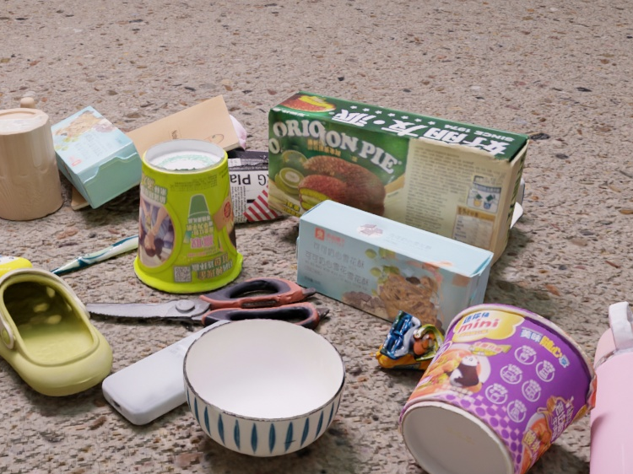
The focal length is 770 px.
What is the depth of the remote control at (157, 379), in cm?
63.5
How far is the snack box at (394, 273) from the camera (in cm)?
70.7
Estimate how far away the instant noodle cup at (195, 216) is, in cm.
75.6
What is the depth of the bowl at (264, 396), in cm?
57.1
